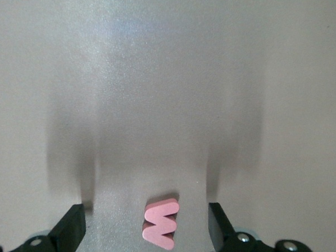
Give the distance from the end effector fingertips to the pink letter near (161, 223). Measure in centimeters. No need to be exact.
2 centimeters

